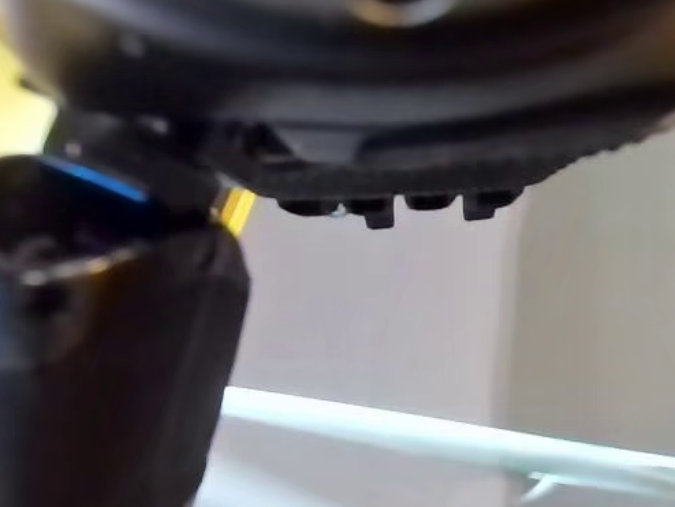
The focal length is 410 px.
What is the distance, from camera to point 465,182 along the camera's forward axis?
70 mm

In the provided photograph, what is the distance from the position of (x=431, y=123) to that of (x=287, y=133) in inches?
0.76

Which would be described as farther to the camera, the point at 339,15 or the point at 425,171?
the point at 425,171

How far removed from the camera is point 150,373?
6.0cm

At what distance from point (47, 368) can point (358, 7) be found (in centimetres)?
5.1

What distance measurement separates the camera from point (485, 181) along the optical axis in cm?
6.9

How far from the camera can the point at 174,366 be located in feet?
0.211

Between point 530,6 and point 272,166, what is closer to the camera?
point 530,6

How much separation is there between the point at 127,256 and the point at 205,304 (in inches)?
0.71

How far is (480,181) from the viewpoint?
0.228ft

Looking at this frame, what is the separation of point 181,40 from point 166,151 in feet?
0.057

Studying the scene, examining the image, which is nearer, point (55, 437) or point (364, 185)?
point (55, 437)

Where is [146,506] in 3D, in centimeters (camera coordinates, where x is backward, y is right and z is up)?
(-6.7, -3.2, -4.2)

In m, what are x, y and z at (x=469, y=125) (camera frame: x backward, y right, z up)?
(-0.054, 0.017, 0.017)

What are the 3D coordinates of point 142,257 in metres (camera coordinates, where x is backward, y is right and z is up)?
(-0.054, -0.025, -0.001)

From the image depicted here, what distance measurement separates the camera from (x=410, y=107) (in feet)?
0.170

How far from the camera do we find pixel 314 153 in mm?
62

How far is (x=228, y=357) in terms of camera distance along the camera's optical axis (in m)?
0.079

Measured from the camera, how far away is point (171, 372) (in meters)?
0.064

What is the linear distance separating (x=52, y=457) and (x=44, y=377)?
0.038ft
